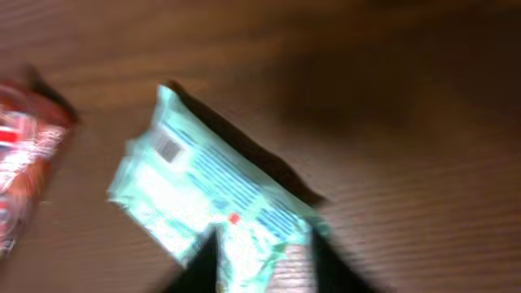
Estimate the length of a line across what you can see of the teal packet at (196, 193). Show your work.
Physical size ~ 12.3 cm
Endpoints: (134, 140), (276, 262)
Apparent size = sqrt((276 - 134)**2 + (262 - 140)**2) = 187 px
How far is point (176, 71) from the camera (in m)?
0.170
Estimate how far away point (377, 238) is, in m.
0.157
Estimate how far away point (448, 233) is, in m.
0.149
